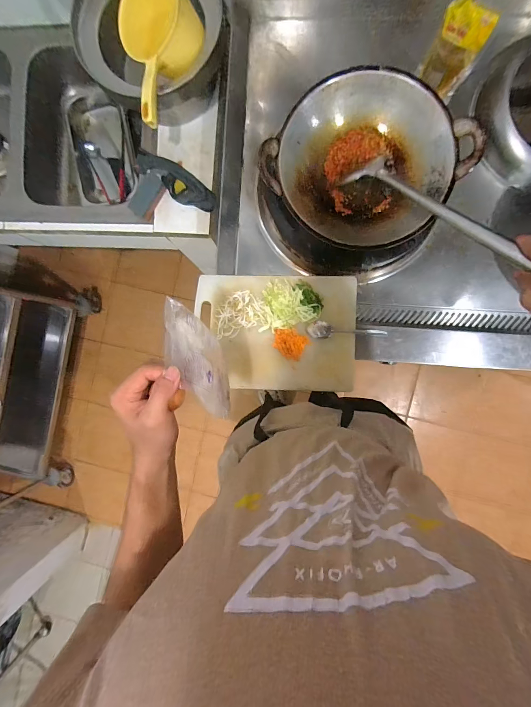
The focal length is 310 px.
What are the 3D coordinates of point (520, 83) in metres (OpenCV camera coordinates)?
(0.608, -0.646, 0.735)

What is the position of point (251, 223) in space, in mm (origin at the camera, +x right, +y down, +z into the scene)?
(-33, -295, 695)

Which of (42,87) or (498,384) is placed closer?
(42,87)

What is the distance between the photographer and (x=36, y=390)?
1.230 m

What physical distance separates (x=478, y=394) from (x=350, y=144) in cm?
121.9

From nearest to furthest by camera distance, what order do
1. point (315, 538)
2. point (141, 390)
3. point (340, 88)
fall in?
1. point (315, 538)
2. point (141, 390)
3. point (340, 88)

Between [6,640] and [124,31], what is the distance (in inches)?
70.41

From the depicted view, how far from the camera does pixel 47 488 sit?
1.317 meters

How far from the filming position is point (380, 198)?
2.105ft

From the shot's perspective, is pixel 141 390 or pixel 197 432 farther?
pixel 197 432

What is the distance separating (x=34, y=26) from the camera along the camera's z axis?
31.50 inches

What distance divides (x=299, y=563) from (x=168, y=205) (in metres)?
0.778

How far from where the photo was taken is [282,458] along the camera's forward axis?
0.356 metres

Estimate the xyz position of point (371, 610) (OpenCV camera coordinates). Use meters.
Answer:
(0.057, 0.139, 0.166)

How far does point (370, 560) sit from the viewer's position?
0.649 feet

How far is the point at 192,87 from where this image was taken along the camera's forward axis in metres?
0.661

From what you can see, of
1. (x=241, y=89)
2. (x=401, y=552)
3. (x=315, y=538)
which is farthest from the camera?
(x=241, y=89)

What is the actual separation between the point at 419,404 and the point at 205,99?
1349mm

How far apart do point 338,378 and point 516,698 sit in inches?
20.14

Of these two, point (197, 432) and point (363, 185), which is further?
point (197, 432)

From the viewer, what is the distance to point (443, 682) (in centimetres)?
13.5

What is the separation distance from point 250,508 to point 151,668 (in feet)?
0.389

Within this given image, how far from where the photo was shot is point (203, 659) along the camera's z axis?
157 millimetres
